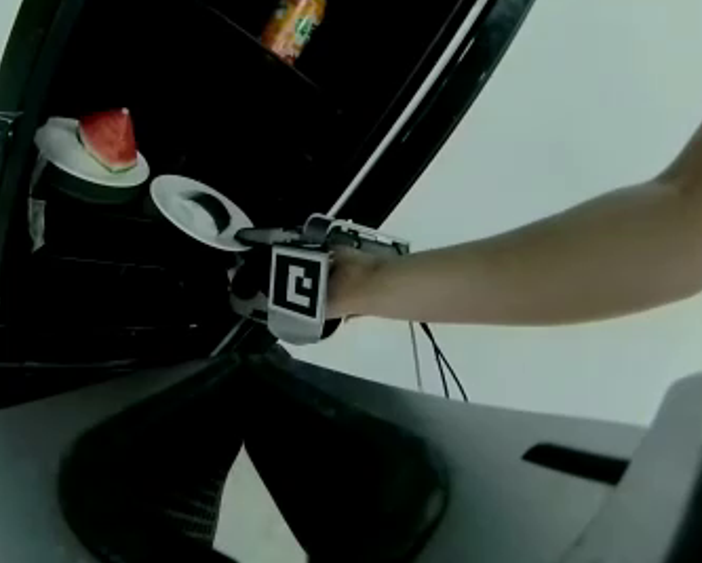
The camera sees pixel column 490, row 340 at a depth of 73.6 cm.
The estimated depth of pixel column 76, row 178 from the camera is 21.3 cm.
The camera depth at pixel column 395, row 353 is 80.7 cm.
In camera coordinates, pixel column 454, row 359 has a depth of 76.5 cm.
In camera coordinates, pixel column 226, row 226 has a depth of 36.2 cm.
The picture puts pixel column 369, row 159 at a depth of 36.3 cm.
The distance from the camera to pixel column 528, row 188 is 65.3 cm.
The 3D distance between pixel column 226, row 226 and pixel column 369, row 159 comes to 19.1 cm.
